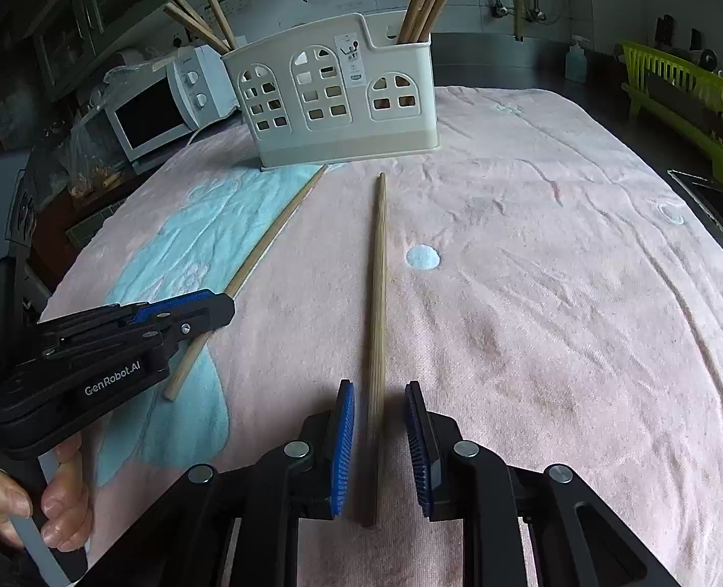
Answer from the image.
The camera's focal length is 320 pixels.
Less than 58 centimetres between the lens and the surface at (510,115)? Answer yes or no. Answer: yes
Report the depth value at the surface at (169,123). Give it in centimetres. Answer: 71.6 centimetres
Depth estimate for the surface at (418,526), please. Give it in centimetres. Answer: 9.0 centimetres
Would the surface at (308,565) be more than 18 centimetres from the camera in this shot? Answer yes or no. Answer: no
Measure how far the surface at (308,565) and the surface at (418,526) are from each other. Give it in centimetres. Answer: 4.6 centimetres
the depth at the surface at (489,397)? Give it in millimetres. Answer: 118 millimetres
